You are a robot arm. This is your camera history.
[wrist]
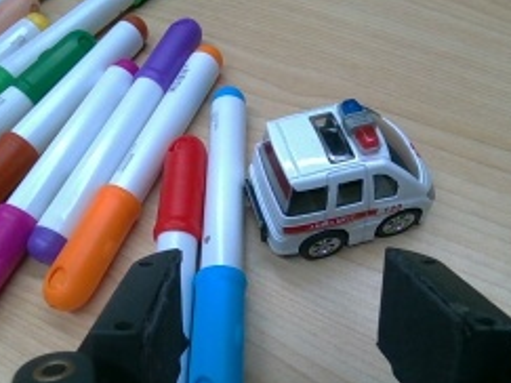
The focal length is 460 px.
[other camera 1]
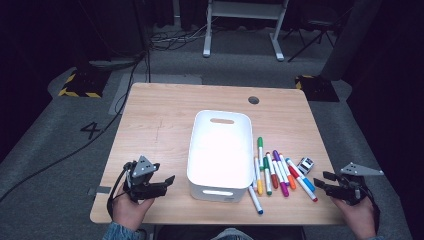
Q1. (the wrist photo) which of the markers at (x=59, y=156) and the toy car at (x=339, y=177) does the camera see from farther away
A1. The markers, I'd say.

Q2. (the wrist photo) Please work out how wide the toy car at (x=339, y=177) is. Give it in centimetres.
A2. Approximately 6.1 centimetres.

